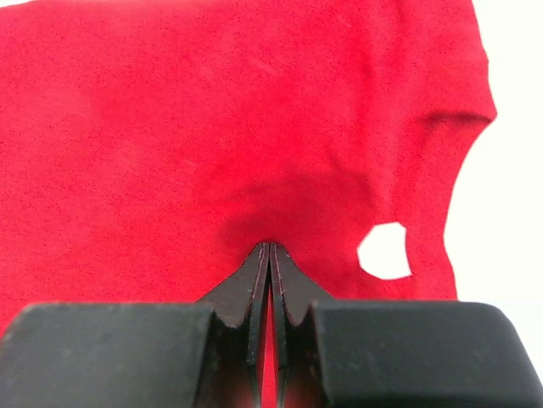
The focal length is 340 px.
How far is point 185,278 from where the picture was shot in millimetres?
150

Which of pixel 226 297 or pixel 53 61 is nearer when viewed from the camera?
pixel 226 297

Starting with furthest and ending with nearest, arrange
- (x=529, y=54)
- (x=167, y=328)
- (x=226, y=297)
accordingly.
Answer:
(x=529, y=54) → (x=226, y=297) → (x=167, y=328)

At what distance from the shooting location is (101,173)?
0.138 metres

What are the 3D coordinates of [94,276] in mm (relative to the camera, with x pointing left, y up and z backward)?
(75, -32, -143)

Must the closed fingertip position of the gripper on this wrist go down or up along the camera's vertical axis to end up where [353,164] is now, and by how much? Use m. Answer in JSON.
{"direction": "up", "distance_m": 0.037}

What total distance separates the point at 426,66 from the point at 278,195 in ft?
0.296

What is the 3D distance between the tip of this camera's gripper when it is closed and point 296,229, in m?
0.016

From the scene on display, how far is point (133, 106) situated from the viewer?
0.447ft

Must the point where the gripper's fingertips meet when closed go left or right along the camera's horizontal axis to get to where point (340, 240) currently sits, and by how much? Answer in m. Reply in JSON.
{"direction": "right", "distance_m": 0.034}

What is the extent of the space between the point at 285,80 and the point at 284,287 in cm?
9.3

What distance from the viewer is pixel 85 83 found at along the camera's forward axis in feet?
0.434

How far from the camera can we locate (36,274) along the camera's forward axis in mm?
140

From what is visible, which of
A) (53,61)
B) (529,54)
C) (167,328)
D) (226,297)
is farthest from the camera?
(529,54)

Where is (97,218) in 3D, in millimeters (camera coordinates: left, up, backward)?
(72, -6, -140)

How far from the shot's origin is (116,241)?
5.61 inches

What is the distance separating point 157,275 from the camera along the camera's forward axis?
0.484 ft

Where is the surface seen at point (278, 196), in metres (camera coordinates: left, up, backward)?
(-0.005, 0.003, -0.149)

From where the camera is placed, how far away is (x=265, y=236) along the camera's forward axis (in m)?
0.153

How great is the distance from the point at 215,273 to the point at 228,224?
0.92 inches

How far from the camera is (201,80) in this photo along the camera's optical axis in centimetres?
13.9

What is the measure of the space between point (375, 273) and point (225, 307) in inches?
4.10

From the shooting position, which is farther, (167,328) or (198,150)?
(198,150)

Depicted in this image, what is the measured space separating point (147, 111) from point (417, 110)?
118 millimetres

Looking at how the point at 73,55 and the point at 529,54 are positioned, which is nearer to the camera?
the point at 73,55

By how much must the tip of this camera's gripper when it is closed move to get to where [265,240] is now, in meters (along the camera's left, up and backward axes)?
(0.002, 0.003, -0.004)

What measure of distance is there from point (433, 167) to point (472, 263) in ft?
0.191
